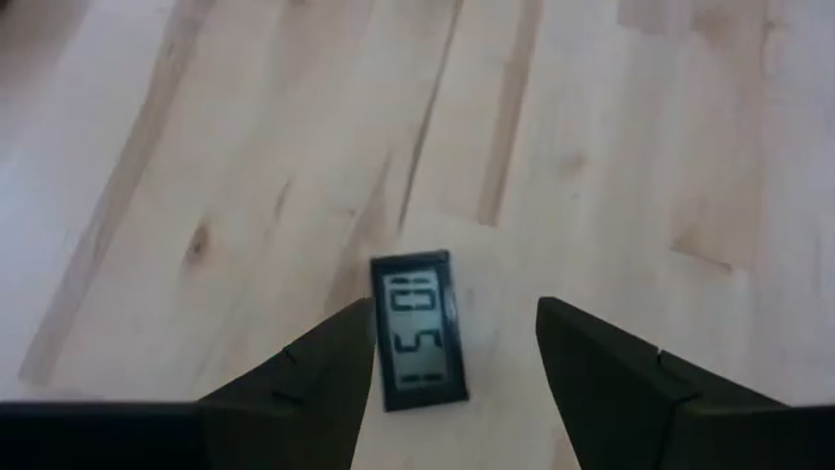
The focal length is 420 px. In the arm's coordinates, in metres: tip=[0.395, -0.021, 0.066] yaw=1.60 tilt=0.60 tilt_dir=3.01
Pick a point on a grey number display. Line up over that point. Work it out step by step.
Grey number display: pixel (420, 330)
Going straight down, the gripper lands at: (429, 323)
Gap right in the image ≈ -0.004 m
Gap up in the image ≈ -0.003 m
Image right, in the arm's axes = (cos(yaw), sin(yaw)) = (cos(1.60), sin(1.60)) = (-0.029, 1.000)
Image up, in the arm's axes = (-sin(yaw), cos(yaw)) = (-1.000, -0.029)
Move = gap right · image right + gap up · image up = -0.004 · (-0.029, 1.000) + (-0.003) · (-1.000, -0.029) = (0.003, -0.004) m
Target = tip + move = (0.395, -0.021) + (0.003, -0.004) = (0.398, -0.025) m
Distance to move = √(0.003² + (-0.004)²) = 0.005 m
Already lined up (within 0.02 m)? 0.005 < 0.02, so yes
